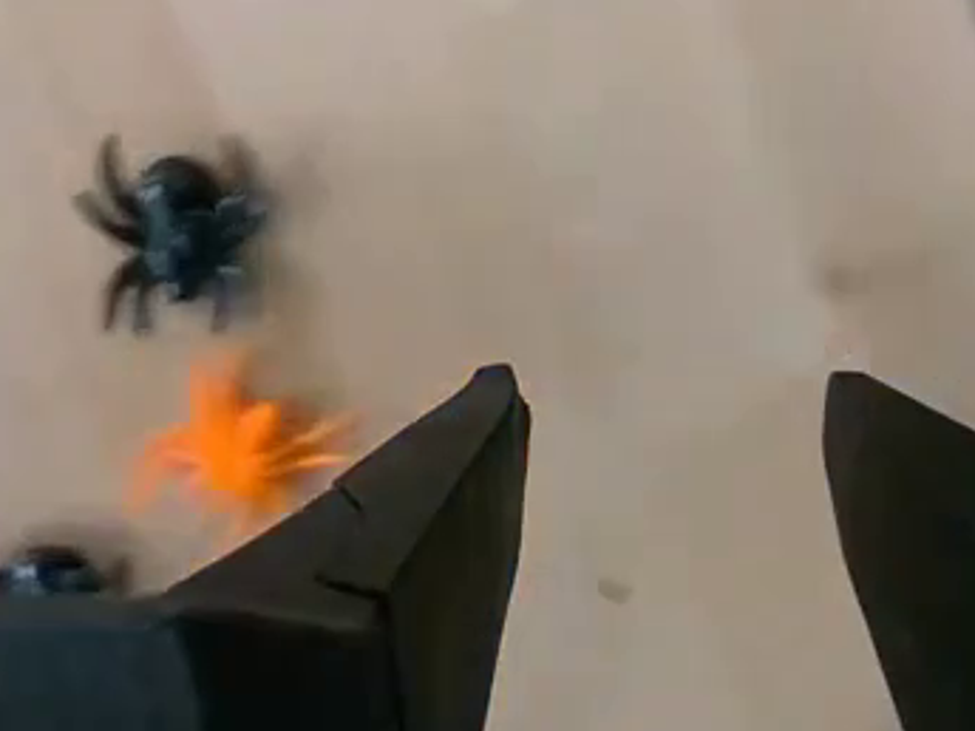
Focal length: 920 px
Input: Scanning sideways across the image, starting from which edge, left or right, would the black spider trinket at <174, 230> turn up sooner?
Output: left
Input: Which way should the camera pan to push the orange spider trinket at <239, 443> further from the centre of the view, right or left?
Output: right
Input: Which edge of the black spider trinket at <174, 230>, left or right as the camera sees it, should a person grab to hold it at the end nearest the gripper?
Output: right
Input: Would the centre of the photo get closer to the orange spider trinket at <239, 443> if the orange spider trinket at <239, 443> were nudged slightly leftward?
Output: no
